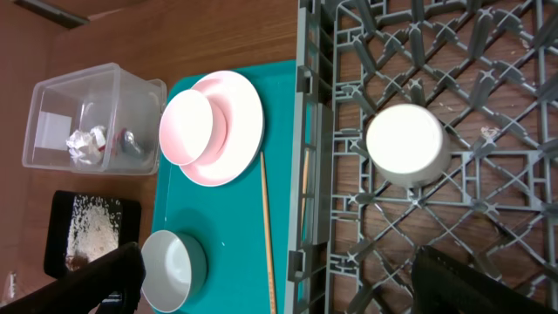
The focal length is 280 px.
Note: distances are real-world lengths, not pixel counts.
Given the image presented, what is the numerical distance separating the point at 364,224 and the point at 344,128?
0.120m

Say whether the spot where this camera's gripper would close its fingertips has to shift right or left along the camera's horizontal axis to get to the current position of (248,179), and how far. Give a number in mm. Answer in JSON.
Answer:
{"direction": "left", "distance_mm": 42}

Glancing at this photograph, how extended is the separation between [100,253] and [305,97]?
56.2cm

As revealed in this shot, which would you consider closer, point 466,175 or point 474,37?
point 474,37

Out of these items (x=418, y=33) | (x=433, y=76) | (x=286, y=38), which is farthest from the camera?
(x=286, y=38)

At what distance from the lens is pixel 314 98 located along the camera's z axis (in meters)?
0.317

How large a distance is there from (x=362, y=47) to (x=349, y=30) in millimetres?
90

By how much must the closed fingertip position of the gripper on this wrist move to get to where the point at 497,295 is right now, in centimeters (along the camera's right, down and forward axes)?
(4.8, -0.4, -3.4)

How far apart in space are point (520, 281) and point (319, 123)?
243 mm

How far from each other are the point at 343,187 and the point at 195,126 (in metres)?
0.267

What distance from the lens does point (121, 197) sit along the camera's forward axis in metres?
0.582

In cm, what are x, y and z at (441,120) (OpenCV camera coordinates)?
(18.0, -3.8, 30.7)

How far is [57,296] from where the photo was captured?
6.1 cm

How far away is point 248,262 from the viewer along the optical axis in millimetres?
409

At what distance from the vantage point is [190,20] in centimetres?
54.6

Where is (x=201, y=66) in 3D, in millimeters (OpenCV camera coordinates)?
(-136, -161, 512)

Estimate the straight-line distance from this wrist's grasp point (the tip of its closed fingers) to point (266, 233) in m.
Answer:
0.312

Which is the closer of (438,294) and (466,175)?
(438,294)

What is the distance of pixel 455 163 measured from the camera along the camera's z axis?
29.4cm

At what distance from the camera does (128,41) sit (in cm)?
64.4

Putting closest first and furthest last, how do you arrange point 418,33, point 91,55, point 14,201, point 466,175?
point 418,33 → point 466,175 → point 91,55 → point 14,201

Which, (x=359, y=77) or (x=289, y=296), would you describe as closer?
(x=289, y=296)

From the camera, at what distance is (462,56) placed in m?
0.308

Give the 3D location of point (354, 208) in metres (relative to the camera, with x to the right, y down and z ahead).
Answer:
(0.094, 0.064, 0.343)

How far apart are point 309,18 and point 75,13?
0.877m

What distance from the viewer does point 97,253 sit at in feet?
1.946

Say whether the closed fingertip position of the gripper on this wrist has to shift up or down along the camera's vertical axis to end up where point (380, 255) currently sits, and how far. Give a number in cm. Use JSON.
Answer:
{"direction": "down", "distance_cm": 7.7}
